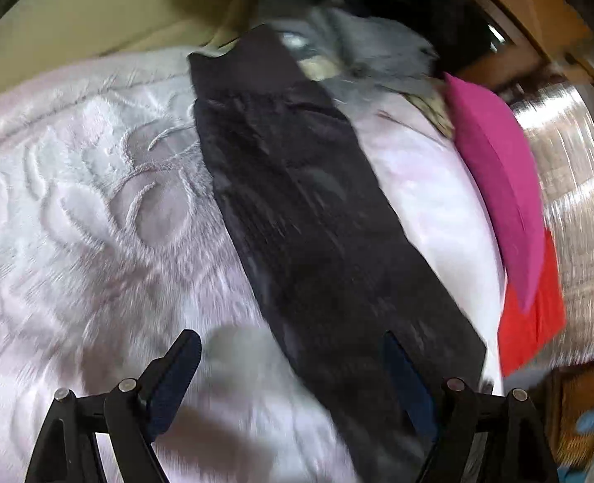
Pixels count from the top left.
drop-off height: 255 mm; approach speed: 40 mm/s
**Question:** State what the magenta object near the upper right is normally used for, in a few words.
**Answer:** resting your head or cushioning

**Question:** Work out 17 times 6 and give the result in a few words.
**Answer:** 102

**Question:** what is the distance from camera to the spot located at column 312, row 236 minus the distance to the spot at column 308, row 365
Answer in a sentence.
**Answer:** The distance from the camera to the spot located at column 312, row 236 exceeds that to the spot at column 308, row 365 by 3.3 centimeters.

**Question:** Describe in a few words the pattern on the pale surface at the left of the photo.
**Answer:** raised, stitched swirls and loops

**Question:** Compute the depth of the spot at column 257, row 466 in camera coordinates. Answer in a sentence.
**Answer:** In camera coordinates, the spot at column 257, row 466 has a depth of 9.1 centimeters.

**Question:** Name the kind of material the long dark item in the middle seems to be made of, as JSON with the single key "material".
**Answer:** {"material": "fabric"}

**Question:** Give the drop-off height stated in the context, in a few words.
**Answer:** 255 mm

